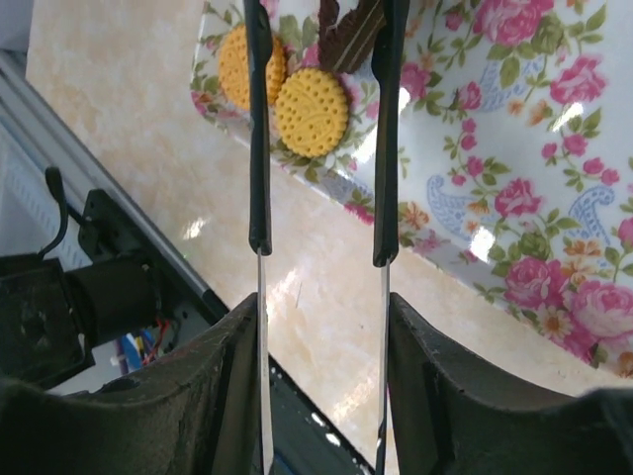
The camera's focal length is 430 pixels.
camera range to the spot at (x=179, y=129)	32 centimeters
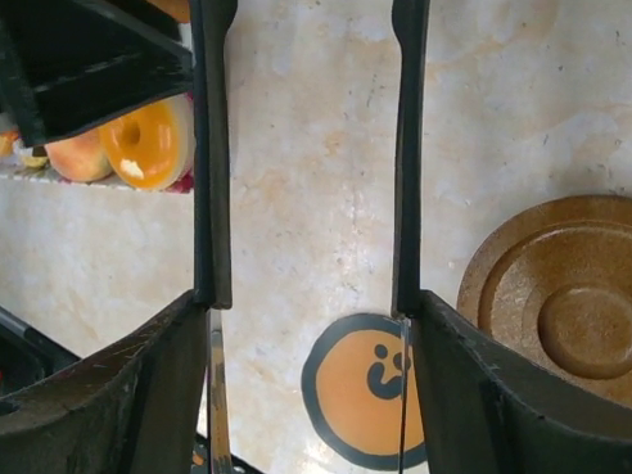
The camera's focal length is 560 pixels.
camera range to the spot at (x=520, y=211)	24 centimeters
